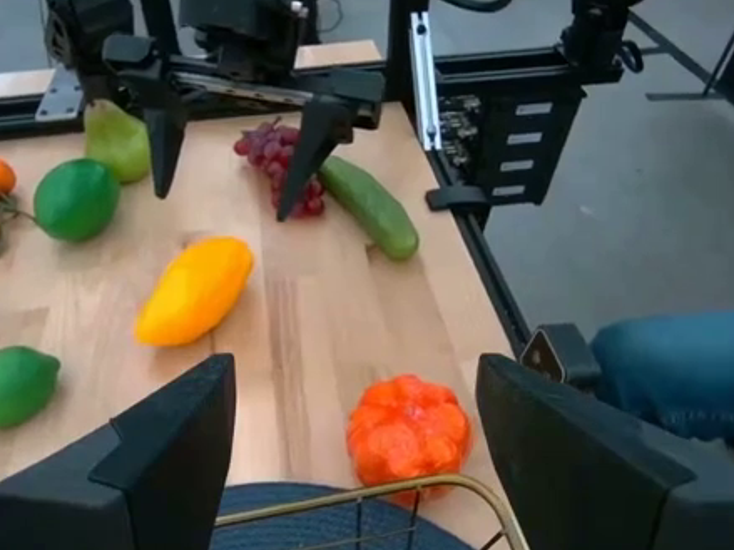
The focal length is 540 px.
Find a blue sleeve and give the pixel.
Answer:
(719, 370)

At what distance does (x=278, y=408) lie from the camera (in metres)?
0.381

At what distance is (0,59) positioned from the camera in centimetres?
258.5

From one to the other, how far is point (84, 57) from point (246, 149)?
0.217m

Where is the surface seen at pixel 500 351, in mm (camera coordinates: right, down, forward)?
(101, 59, 427)

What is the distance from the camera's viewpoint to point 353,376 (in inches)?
15.90

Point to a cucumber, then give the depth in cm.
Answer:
(368, 208), 49.5 cm

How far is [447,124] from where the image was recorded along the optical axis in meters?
0.732

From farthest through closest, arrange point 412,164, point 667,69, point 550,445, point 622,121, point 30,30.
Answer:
point 30,30 → point 667,69 → point 622,121 → point 412,164 → point 550,445

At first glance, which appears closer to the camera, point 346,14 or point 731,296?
point 731,296

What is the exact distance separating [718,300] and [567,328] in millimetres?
1483

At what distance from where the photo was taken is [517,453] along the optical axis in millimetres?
92

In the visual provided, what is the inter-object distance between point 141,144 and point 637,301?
1.455 m

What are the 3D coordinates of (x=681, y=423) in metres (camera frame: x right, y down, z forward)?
(0.338, 0.162, 0.621)

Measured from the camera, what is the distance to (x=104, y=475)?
5.7 cm

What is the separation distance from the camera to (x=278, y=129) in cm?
54.9

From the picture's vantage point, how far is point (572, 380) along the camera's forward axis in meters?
0.354

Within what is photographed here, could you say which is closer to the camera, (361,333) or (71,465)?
(71,465)

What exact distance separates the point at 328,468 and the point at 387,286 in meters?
0.169
